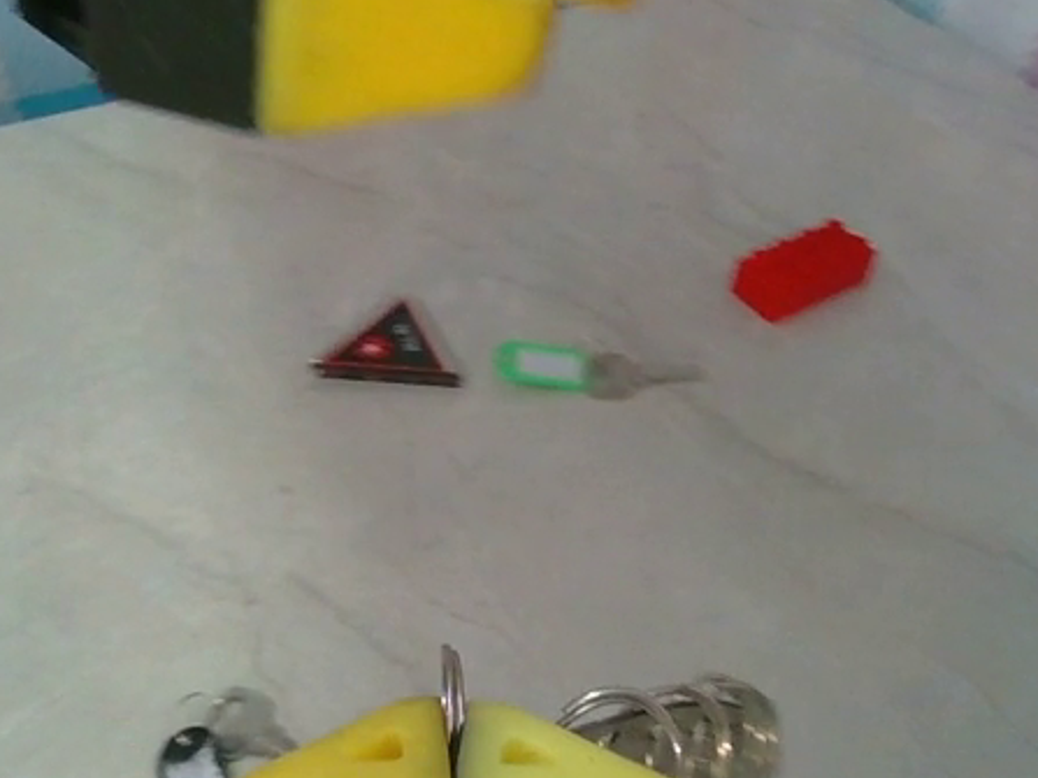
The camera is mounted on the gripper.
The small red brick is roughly 37 mm across.
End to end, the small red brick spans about 69 mm.
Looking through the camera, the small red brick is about 438 mm away.
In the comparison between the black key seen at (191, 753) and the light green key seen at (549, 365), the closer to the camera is the black key.
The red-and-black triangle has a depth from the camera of 432 mm.
